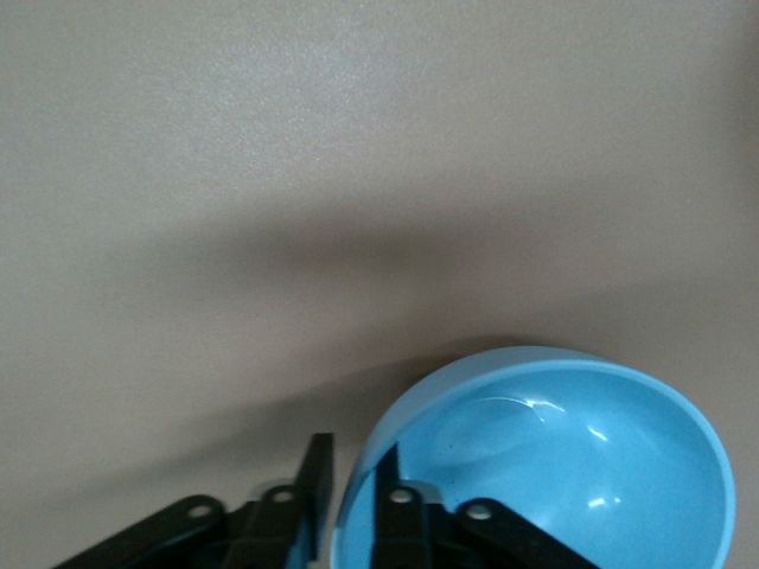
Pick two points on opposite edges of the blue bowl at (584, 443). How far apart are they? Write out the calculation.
Physical size ≈ 12.8 cm
Opposite edges: (359, 458), (727, 458)
Size in pixels = 727 - 359 = 368 px
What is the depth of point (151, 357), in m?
0.175
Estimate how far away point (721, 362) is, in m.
0.201
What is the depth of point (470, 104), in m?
0.163
